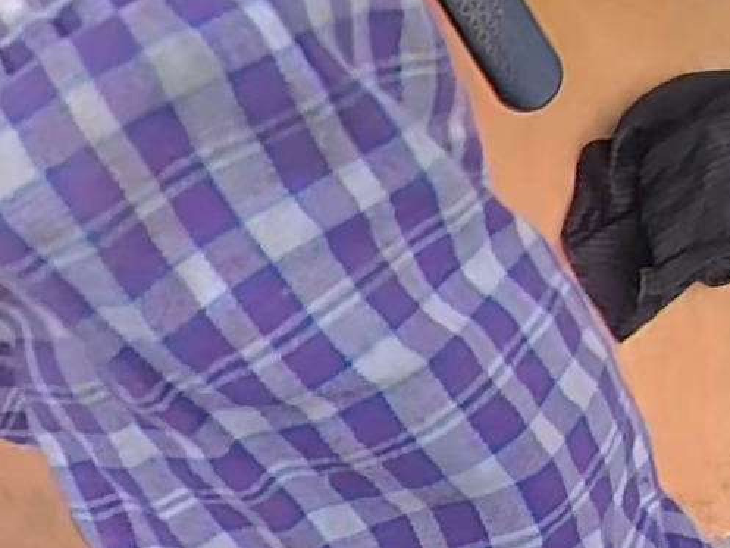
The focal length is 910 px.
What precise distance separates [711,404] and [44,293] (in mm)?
624

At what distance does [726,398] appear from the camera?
0.652 meters

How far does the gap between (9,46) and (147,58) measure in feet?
0.058

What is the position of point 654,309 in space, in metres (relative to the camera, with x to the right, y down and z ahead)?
(0.208, 0.025, 0.645)

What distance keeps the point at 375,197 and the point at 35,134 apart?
4.2cm

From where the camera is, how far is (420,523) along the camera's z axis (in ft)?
0.451

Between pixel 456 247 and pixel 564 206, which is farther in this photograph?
pixel 564 206

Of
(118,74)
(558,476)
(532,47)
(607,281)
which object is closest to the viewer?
(118,74)

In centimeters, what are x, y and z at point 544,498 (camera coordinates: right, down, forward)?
(2.6, 3.3, 13.1)

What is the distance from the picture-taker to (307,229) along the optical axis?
0.391 ft

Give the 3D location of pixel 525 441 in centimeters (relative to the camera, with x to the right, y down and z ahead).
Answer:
(2.3, 2.4, 13.0)

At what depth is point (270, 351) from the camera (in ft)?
0.390

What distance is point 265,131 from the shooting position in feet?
0.381

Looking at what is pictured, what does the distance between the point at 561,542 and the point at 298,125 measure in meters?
0.073

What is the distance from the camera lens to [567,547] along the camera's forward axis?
0.446ft

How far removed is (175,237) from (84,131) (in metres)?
0.017

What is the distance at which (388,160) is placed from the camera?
4.84 inches

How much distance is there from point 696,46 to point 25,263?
627 millimetres

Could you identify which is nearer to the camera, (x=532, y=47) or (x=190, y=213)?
(x=190, y=213)

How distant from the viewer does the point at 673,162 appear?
2.061 ft

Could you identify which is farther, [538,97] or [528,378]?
[538,97]

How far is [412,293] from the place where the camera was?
128 millimetres

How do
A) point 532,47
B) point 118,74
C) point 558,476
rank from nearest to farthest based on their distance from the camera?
point 118,74
point 558,476
point 532,47
